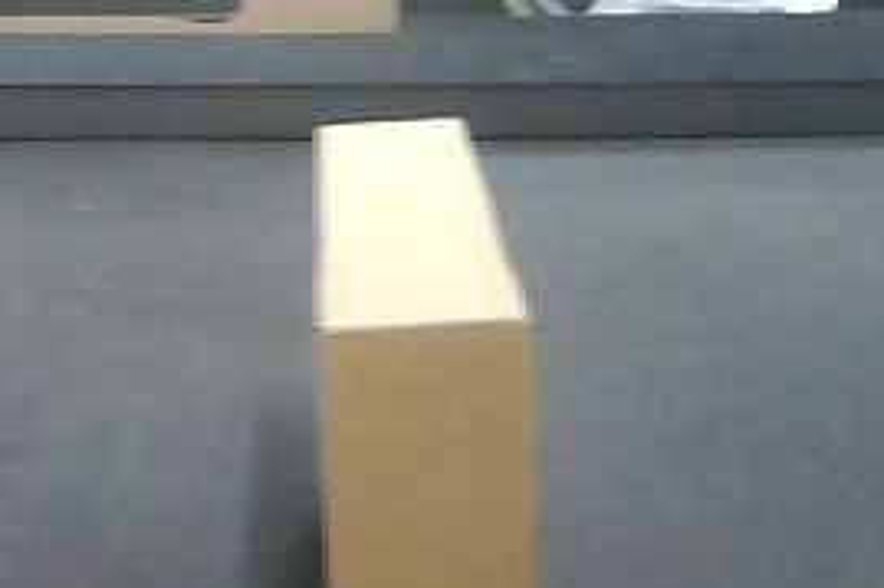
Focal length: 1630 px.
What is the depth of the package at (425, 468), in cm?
39.4
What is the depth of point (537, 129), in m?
1.105
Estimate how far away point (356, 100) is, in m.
1.090
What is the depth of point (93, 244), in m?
0.953
